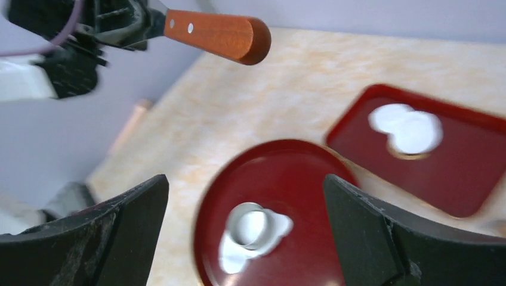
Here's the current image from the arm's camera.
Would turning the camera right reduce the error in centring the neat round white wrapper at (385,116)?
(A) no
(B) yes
B
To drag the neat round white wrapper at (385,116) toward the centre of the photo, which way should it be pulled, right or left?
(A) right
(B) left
B
